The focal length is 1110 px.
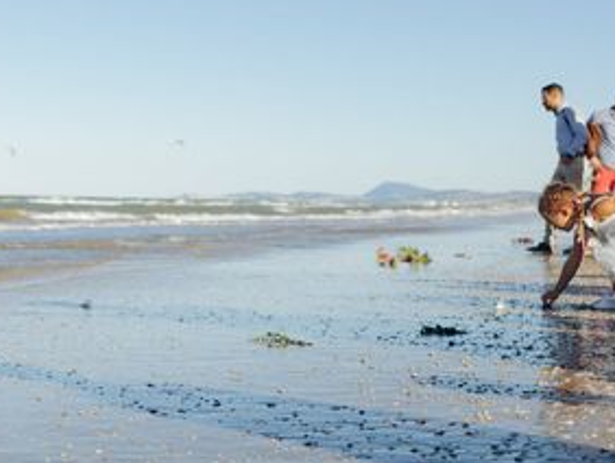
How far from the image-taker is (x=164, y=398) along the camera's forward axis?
246 inches

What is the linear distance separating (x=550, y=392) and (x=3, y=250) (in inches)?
689

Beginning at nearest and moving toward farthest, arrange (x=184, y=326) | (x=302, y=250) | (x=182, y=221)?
1. (x=184, y=326)
2. (x=302, y=250)
3. (x=182, y=221)

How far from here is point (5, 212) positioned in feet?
146

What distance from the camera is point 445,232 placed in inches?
1259

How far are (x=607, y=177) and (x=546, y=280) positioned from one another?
140 inches

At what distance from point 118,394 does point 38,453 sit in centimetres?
146

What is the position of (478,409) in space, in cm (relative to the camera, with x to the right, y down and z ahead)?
(89, 93, 575)

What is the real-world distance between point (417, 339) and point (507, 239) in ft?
59.9

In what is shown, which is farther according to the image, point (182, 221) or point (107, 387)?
point (182, 221)

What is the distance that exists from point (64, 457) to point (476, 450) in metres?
1.79

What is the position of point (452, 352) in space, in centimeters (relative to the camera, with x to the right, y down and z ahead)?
(104, 86, 787)

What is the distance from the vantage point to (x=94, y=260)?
19.3 metres

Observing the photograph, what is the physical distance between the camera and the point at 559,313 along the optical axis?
33.2ft

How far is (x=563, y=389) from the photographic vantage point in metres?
6.26

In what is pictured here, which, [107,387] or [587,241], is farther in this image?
[587,241]

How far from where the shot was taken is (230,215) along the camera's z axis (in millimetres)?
51274

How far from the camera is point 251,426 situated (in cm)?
542

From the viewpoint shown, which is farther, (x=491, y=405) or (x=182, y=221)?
(x=182, y=221)

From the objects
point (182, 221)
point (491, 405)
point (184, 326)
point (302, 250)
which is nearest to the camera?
point (491, 405)

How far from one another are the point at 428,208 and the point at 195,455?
66.6 m

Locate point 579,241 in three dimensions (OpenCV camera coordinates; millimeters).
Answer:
(2452, 89, 9915)

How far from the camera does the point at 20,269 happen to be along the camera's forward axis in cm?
1708
